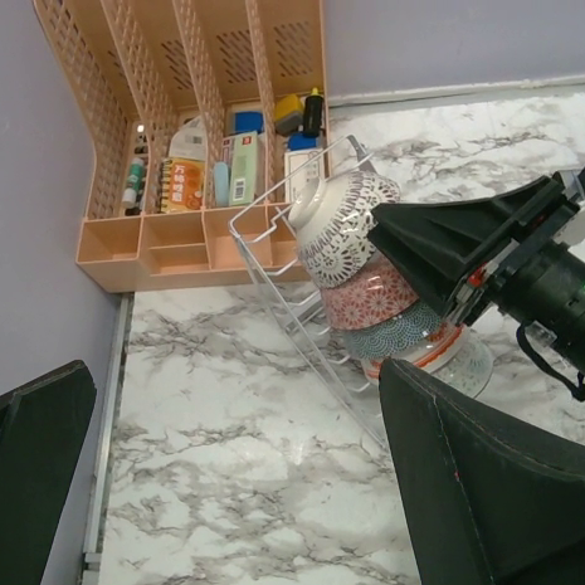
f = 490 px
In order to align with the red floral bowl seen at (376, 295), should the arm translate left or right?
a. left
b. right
b.
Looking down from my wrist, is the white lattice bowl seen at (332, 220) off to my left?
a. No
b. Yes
a.
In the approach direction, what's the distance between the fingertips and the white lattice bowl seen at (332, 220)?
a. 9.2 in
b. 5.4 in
a.
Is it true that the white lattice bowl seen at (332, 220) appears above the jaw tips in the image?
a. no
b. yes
b.
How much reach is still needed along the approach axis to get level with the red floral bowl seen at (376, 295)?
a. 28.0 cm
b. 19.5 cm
b.
